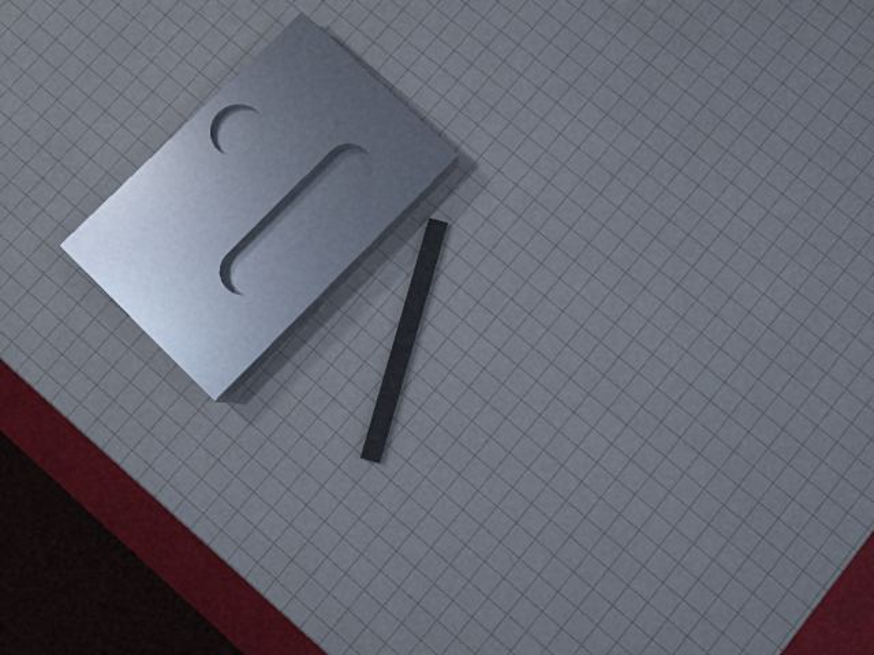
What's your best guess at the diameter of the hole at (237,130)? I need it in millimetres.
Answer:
35 mm.
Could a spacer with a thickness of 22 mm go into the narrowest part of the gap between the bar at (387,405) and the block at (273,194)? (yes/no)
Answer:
No.
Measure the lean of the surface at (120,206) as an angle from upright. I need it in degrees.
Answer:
90°.
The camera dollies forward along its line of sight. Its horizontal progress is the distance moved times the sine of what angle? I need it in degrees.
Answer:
7°.
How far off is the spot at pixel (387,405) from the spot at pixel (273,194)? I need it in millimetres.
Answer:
149 mm.
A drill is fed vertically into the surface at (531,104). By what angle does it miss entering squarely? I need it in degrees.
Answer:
0°.
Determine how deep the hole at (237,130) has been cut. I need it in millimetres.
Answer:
4 mm.
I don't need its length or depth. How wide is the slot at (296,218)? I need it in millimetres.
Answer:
31 mm.
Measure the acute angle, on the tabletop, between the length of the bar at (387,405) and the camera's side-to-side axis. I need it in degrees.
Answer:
74°.
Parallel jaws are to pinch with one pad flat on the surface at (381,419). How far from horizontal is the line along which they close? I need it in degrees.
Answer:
89°.
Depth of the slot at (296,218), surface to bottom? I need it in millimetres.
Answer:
7 mm.
